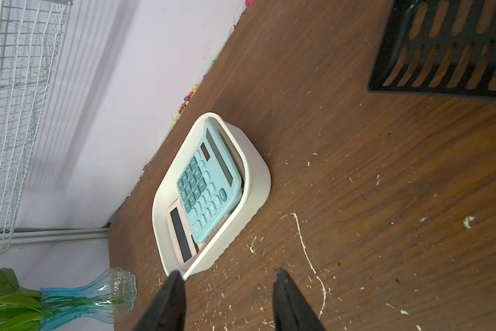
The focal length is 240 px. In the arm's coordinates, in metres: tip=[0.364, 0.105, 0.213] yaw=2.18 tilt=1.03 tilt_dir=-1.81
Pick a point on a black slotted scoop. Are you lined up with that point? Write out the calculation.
Black slotted scoop: pixel (470, 10)
Spot straight below the gripper: (385, 244)
Error right in the picture ≈ 0.091 m
Error up in the picture ≈ 0.189 m
Picture right, in the arm's axes = (cos(yaw), sin(yaw)) = (cos(2.18), sin(2.18)) = (-0.572, 0.820)
Picture up, in the arm's axes = (-sin(yaw), cos(yaw)) = (-0.820, -0.572)
Move = error right × picture right + error up × picture up = 0.091 × (-0.572, 0.820) + 0.189 × (-0.820, -0.572) = (-0.207, -0.033) m
New position = tip + move = (0.364, 0.105) + (-0.207, -0.033) = (0.157, 0.072) m
Length of the move = √((-0.207)² + (-0.033)²) = 0.210 m
Lined up (within 0.02 m)? 0.210 ≥ 0.02, so no
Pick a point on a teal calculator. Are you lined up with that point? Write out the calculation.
Teal calculator: pixel (209, 182)
Spot straight below the gripper: (385, 244)
Error right in the picture ≈ -0.201 m
Error up in the picture ≈ 0.068 m
Picture right, in the arm's axes = (cos(yaw), sin(yaw)) = (cos(2.18), sin(2.18)) = (-0.572, 0.820)
Picture up, in the arm's axes = (-sin(yaw), cos(yaw)) = (-0.820, -0.572)
Move = error right × picture right + error up × picture up = -0.201 × (-0.572, 0.820) + 0.068 × (-0.820, -0.572) = (0.059, -0.204) m
New position = tip + move = (0.364, 0.105) + (0.059, -0.204) = (0.423, -0.099) m
Length of the move = √(0.059² + (-0.204)²) = 0.212 m
Lined up (within 0.02 m)? 0.212 ≥ 0.02, so no
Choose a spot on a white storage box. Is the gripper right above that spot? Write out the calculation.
White storage box: pixel (256, 175)
Spot straight below the gripper: (385, 244)
Error right in the picture ≈ -0.120 m
Error up in the picture ≈ 0.071 m
Picture right, in the arm's axes = (cos(yaw), sin(yaw)) = (cos(2.18), sin(2.18)) = (-0.572, 0.820)
Picture up, in the arm's axes = (-sin(yaw), cos(yaw)) = (-0.820, -0.572)
Move = error right × picture right + error up × picture up = -0.120 × (-0.572, 0.820) + 0.071 × (-0.820, -0.572) = (0.010, -0.139) m
New position = tip + move = (0.364, 0.105) + (0.010, -0.139) = (0.374, -0.034) m
Length of the move = √(0.010² + (-0.139)²) = 0.139 m
Lined up (within 0.02 m)? 0.139 ≥ 0.02, so no
